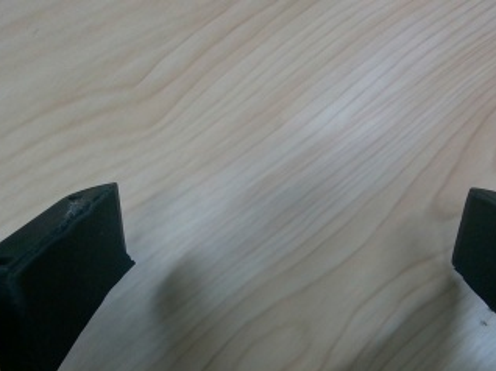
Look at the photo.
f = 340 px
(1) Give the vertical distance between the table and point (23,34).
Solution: 0.0 centimetres
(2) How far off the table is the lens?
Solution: 10.6 centimetres
